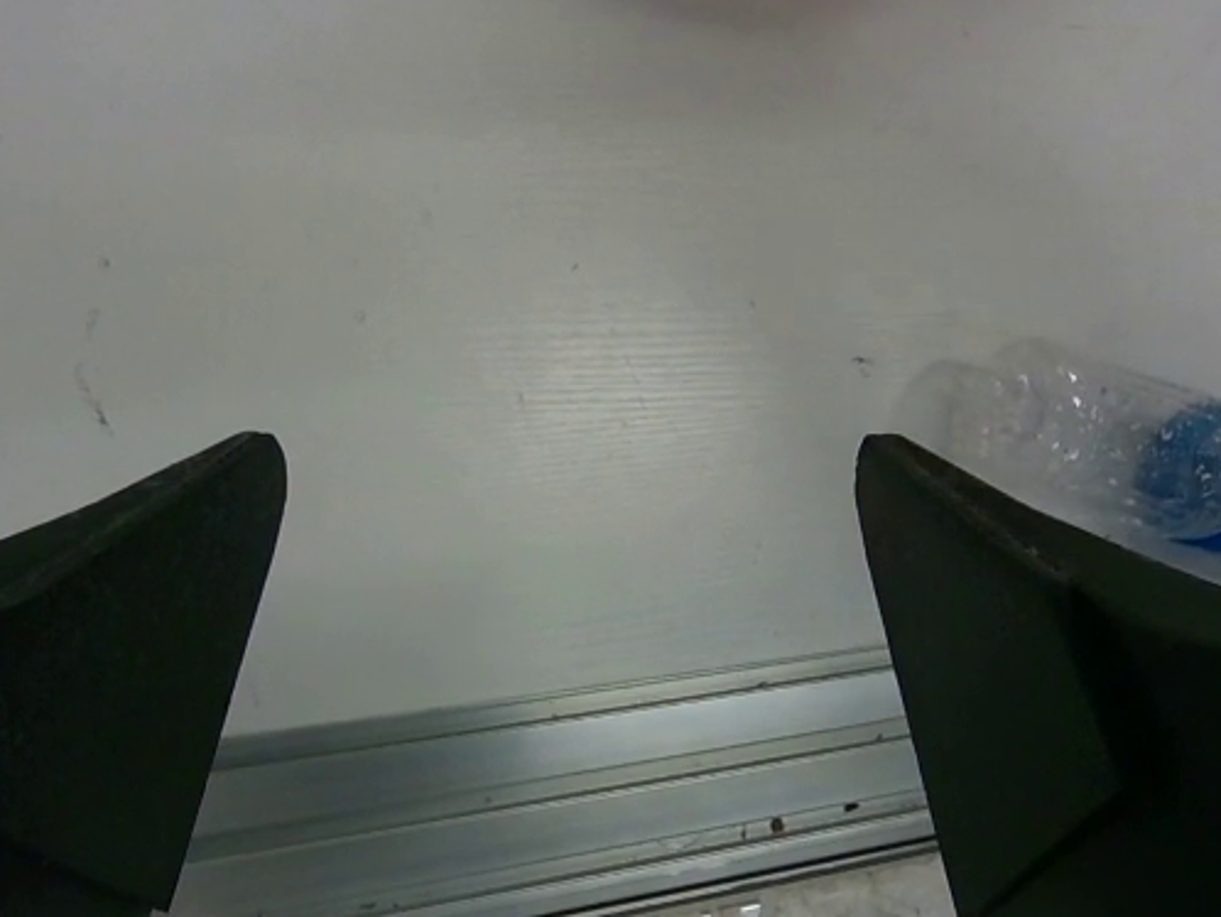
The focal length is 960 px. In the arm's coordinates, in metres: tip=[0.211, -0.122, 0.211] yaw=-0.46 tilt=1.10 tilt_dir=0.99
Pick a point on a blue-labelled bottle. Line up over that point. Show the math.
Blue-labelled bottle: pixel (1124, 452)
Going straight down, the gripper lands at: (459, 505)
Error right in the image ≈ 0.294 m
Error up in the image ≈ 0.023 m
Image right, in the arm's axes = (cos(yaw), sin(yaw)) = (cos(-0.46), sin(-0.46)) = (0.896, -0.444)
Image up, in the arm's axes = (-sin(yaw), cos(yaw)) = (0.444, 0.896)
Move = error right × image right + error up × image up = 0.294 × (0.896, -0.444) + 0.023 × (0.444, 0.896) = (0.274, -0.110) m
New position = tip + move = (0.211, -0.122) + (0.274, -0.110) = (0.485, -0.232) m
Length of the move = √(0.274² + (-0.110)²) = 0.295 m
Already lined up (within 0.02 m)? 0.295 ≥ 0.02, so no
